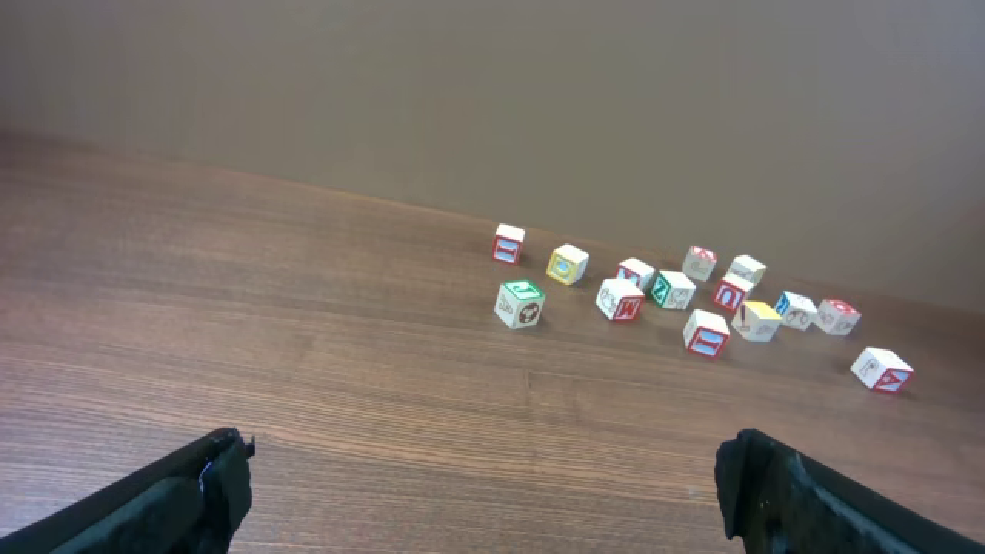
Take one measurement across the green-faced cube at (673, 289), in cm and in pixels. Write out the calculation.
True span: about 3.9 cm
Opposite edges: (654, 282), (690, 297)
Span in pixels = sqrt((690 - 654)^2 + (297 - 282)^2) = 39 px
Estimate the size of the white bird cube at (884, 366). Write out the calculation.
True span: about 4.1 cm
Opposite edges: (867, 387), (895, 354)
Span in pixels = sqrt((895 - 867)^2 + (387 - 354)^2) = 43 px
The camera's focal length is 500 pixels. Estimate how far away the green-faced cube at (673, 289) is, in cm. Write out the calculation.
Depth = focal length * true span / span in pixels = 500 * 3.9 / 39 = 50.0 cm
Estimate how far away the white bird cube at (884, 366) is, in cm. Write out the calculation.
Depth = focal length * true span / span in pixels = 500 * 4.1 / 43 = 47.7 cm
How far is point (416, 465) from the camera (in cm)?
29.4
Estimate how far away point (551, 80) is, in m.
0.550
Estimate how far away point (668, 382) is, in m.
0.417
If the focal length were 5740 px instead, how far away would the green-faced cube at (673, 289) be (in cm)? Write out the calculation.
Depth = focal length * true span / span in pixels = 5740 * 3.9 / 39 = 574.0 cm
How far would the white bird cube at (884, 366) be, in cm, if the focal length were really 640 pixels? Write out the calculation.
Depth = focal length * true span / span in pixels = 640 * 4.1 / 43 = 61.0 cm
